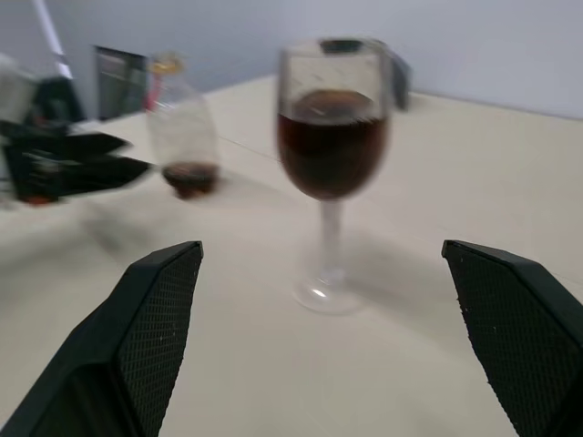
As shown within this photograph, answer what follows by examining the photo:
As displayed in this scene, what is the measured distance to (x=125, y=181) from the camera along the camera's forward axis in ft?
1.111

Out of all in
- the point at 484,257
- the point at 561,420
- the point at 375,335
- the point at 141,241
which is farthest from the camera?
the point at 141,241

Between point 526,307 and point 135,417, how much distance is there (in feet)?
0.248

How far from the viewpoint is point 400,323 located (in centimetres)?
25.1

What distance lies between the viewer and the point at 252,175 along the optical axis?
446 mm

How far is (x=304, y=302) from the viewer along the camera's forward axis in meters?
0.273

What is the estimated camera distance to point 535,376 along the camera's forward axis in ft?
0.218

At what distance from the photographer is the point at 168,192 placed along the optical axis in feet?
1.393

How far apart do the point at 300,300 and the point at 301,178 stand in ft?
0.352

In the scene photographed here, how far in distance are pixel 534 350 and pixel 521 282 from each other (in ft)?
0.042

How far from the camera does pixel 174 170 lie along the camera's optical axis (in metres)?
0.403

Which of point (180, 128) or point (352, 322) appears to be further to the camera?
point (180, 128)

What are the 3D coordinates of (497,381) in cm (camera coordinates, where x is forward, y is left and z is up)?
(7.7, -4.7, -3.6)

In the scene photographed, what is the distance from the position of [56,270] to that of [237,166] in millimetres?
236

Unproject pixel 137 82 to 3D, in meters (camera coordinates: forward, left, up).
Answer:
(0.850, 0.349, 0.324)

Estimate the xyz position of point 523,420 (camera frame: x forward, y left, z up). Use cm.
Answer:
(6.9, -4.7, -3.9)

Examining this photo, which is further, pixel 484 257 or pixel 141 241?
pixel 141 241

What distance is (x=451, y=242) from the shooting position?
10.1 cm

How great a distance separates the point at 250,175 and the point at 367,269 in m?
0.211

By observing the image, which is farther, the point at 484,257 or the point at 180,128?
the point at 180,128

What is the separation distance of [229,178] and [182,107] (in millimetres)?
102

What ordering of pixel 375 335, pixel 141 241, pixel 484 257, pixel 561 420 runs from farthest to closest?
1. pixel 141 241
2. pixel 375 335
3. pixel 484 257
4. pixel 561 420

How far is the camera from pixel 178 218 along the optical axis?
378mm
